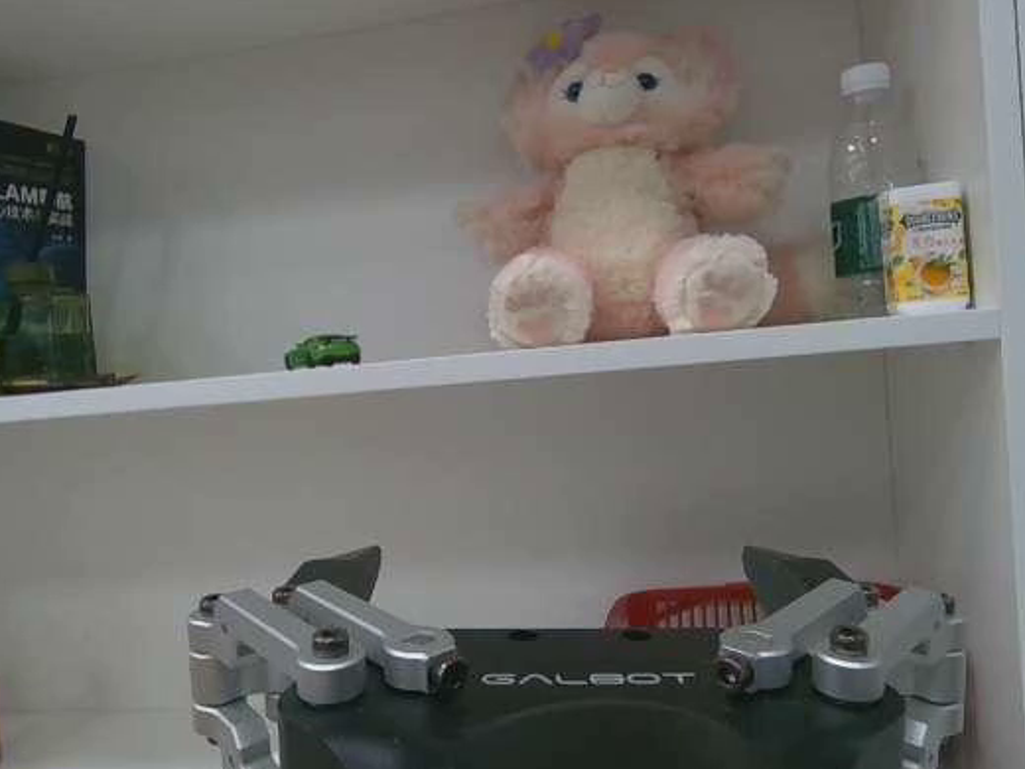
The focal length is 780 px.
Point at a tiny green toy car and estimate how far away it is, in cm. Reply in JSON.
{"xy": [320, 349], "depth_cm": 56.2}
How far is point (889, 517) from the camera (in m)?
0.679
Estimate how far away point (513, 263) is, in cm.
50.9
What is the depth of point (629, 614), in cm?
68.6
